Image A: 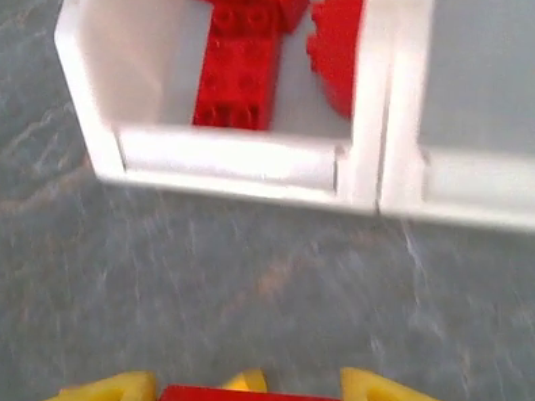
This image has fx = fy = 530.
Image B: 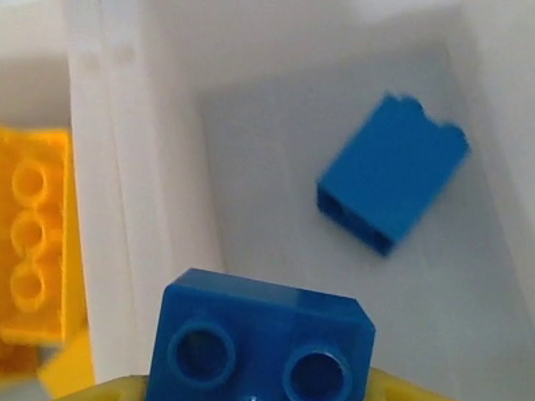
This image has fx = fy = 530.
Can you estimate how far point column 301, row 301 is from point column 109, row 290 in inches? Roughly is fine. 2
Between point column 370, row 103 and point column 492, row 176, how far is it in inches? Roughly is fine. 2
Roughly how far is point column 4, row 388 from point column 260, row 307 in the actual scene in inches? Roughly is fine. 6
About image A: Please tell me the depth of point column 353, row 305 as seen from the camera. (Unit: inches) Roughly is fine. 9
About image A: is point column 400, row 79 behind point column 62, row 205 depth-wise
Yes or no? No
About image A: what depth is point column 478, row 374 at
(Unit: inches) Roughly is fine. 8
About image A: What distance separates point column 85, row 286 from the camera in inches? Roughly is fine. 10
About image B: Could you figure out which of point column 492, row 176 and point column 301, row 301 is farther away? point column 492, row 176
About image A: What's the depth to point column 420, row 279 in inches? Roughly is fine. 9
